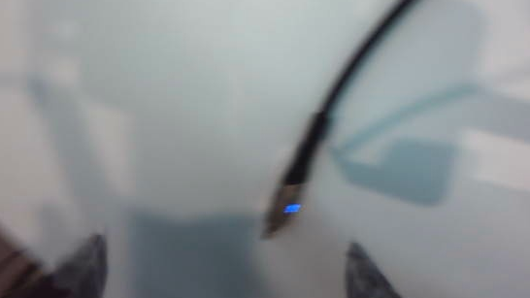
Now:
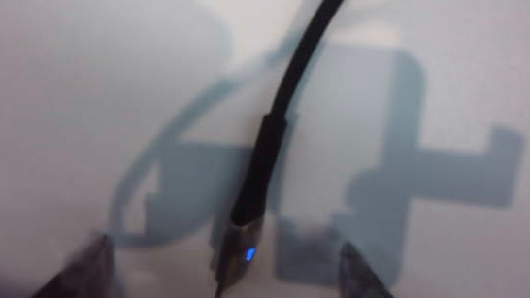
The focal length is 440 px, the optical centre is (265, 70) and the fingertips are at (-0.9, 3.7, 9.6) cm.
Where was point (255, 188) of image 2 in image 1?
[300, 164]
